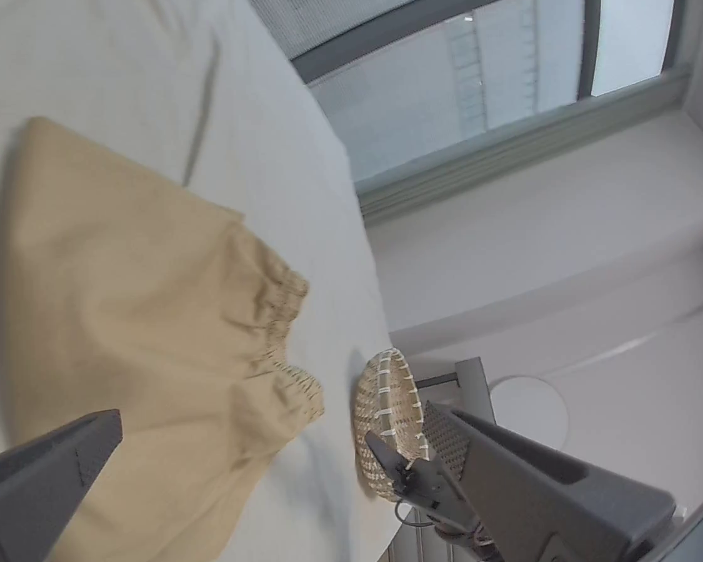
Please report the distance between the lens and the spot at pixel (x=468, y=248). Measure in mm. Answer in JSON.
Answer: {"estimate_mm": 1999}
Can you tell if the spot at pixel (x=225, y=489) is closer to the camera than the spot at pixel (x=315, y=516)? Answer in JSON.
Answer: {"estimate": true}
Could you work out the distance between the spot at pixel (x=468, y=248) and the spot at pixel (x=187, y=138)? Measure in mm. Answer in JSON.
Answer: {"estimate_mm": 1935}
How far away from the viewer does the spot at pixel (x=187, y=138) sit? Measure in mm. Answer in JSON.
Answer: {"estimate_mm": 278}
Find the distance between the spot at pixel (x=257, y=350) and the camera. Measure in mm. Answer in JSON.
Answer: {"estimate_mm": 276}
Which is closer to where the photo was taken from, the spot at pixel (x=51, y=75) or the spot at pixel (x=320, y=29)? Answer in JSON.
Answer: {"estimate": "spot at pixel (x=51, y=75)"}
how far away is the spot at pixel (x=315, y=516) from the spot at pixel (x=257, y=350)
Measure in mm. Answer in JSON.
Answer: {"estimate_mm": 215}
